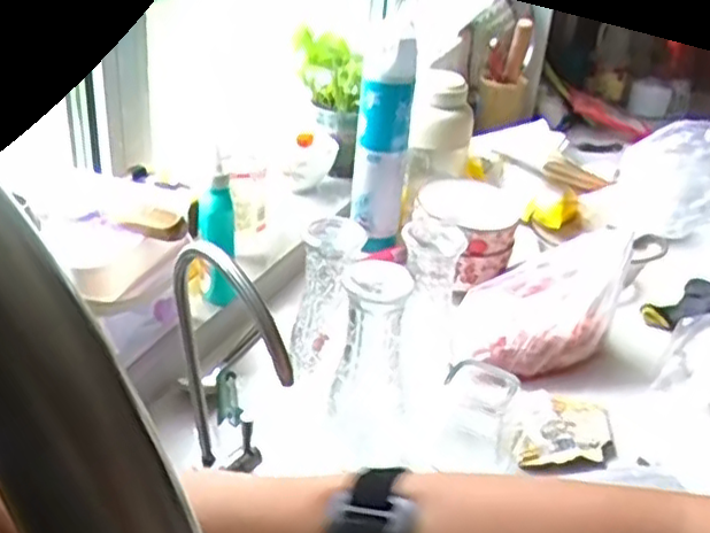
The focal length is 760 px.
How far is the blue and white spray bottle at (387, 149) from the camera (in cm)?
94.2
